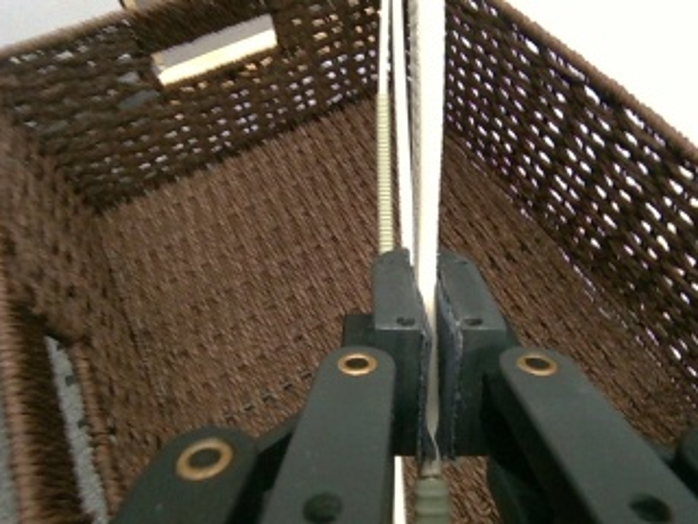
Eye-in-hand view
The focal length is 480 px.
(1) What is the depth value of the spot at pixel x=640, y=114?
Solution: Depth: 0.193 meters.
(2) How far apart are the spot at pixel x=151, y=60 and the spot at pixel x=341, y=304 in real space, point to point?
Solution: About 0.184 meters.
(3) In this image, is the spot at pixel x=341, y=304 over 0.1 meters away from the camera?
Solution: yes
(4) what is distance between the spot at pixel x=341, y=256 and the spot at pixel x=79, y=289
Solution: approx 0.145 meters
